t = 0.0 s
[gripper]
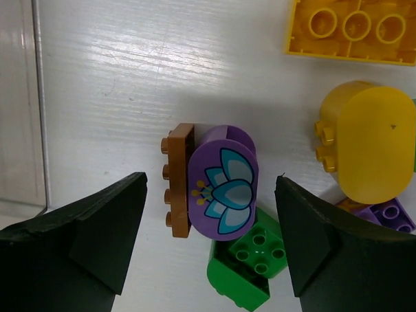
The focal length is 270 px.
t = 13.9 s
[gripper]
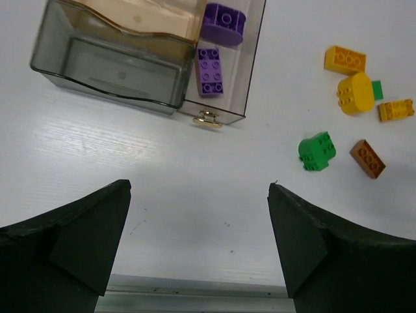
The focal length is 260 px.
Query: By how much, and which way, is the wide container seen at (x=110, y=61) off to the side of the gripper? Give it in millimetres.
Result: Left 124 mm.
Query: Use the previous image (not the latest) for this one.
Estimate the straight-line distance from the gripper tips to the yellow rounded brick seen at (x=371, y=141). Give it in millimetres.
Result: ~86 mm.
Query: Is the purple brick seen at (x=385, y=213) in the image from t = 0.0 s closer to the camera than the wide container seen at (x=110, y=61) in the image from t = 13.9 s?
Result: Yes.
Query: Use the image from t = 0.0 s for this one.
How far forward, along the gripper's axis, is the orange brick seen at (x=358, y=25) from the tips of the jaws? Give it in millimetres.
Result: ~48 mm.
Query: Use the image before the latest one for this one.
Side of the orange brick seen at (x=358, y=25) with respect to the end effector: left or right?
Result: Right.
